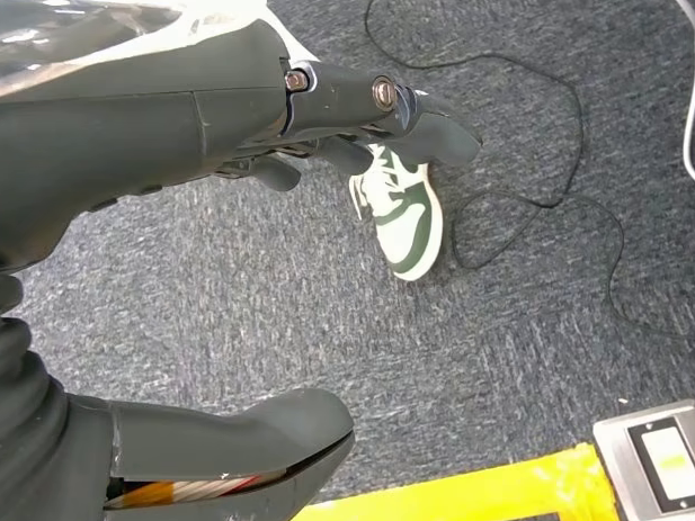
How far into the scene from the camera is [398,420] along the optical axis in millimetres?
651

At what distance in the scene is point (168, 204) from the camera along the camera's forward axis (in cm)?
90.1

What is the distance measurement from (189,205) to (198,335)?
0.246m

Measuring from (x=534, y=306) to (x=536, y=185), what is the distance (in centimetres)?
18.1

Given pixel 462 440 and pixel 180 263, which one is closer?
pixel 462 440

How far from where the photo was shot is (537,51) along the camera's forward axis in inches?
30.61

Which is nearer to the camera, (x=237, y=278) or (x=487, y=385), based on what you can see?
(x=487, y=385)

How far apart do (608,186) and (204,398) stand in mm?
675

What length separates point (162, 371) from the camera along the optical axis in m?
0.797

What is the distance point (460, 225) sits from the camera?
71.2 cm

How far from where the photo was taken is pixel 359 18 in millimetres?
917

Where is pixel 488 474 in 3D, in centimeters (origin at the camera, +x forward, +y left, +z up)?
(59.2, -17.4, -26.5)

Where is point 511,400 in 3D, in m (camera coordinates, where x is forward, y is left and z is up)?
(0.613, -0.210, -0.178)

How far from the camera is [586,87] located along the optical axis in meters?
0.730

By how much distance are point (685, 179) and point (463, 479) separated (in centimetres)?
49.0

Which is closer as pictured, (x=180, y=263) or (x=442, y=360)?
(x=442, y=360)

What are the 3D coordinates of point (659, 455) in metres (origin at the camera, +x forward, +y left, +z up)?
(0.539, -0.354, -0.221)

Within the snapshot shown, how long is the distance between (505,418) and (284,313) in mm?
354

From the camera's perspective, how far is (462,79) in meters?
0.801

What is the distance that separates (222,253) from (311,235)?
164 millimetres

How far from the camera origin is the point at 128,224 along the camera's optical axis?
0.914 meters
